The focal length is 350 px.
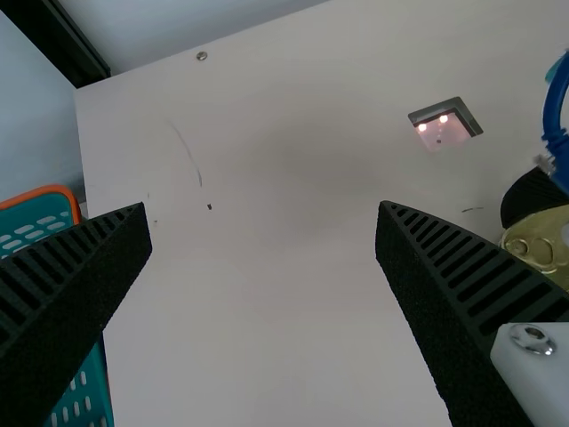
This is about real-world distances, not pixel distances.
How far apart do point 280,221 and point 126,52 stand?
328 mm

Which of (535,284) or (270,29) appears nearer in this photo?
(535,284)

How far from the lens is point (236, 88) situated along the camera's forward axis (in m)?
0.41

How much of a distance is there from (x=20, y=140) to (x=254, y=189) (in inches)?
16.81

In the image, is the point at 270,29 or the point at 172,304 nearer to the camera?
the point at 172,304

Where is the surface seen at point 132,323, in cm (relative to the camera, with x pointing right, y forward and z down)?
(-14.1, 32.0, 10.7)

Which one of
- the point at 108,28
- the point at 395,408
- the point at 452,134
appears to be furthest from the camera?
the point at 108,28

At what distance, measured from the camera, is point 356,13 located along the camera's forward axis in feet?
1.40

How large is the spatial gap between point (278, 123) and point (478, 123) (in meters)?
0.21

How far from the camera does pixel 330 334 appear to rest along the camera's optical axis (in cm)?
29.7

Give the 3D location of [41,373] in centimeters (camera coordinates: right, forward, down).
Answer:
(-5.1, 7.2, 3.5)

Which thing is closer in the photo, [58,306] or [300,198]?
[58,306]

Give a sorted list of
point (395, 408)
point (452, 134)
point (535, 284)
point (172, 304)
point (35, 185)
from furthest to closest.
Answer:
point (35, 185)
point (452, 134)
point (172, 304)
point (395, 408)
point (535, 284)

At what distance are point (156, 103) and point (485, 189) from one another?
37.1cm

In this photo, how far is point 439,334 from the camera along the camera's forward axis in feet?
0.26

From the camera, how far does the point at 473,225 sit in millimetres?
318

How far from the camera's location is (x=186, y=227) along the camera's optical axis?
0.35 metres

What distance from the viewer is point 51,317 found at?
75 millimetres

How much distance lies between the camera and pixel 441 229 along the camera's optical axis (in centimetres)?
9.8

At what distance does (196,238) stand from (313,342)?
148 mm

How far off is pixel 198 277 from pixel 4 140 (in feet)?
1.42

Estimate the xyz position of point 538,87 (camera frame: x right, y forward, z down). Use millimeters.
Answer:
(268, 363, -127)

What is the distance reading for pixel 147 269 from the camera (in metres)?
0.34
